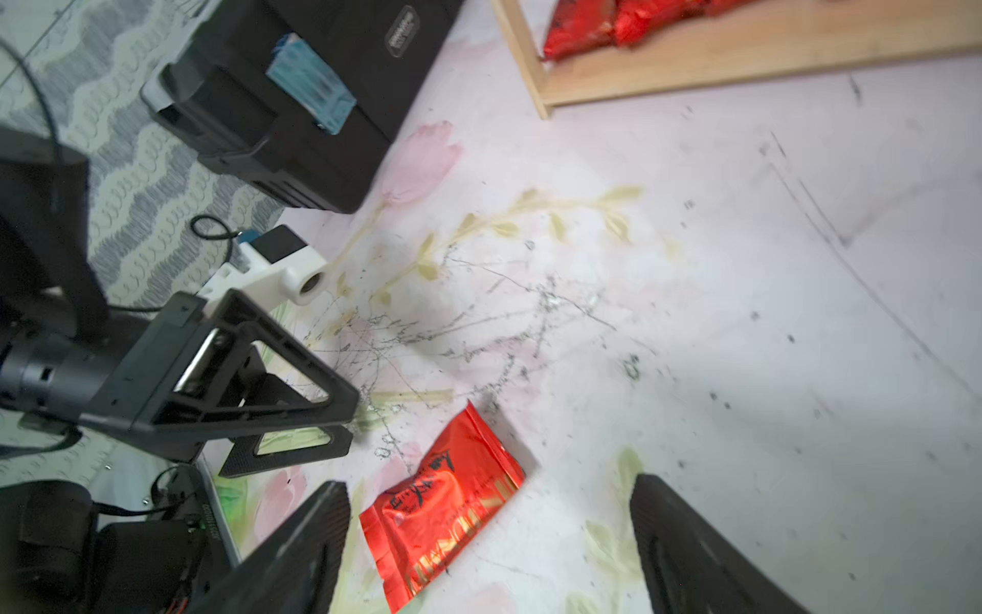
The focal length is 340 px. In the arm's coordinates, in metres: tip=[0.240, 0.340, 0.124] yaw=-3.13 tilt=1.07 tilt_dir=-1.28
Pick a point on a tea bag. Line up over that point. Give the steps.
Tea bag: at (443, 509)
Going straight down, the gripper lands at: (580, 509)
Gap right in the image ≈ -0.073 m
Gap up in the image ≈ 0.000 m
Image right, in the arm's axes = (cos(yaw), sin(yaw)) = (cos(-3.13), sin(-3.13)) = (-1.000, -0.012)
Image up, in the arm's axes = (-sin(yaw), cos(yaw)) = (0.012, -1.000)
Move = gap right * image right + gap up * image up = -0.073 * (-1.000, -0.012) + 0.000 * (0.012, -1.000) = (0.073, 0.001) m
New position = tip + move = (0.240, 0.340) + (0.073, 0.001) = (0.313, 0.341) m
Distance to move = sqrt(0.073^2 + 0.001^2) = 0.073 m
Already lined up (within 0.02 m)? 0.073 >= 0.02, so no
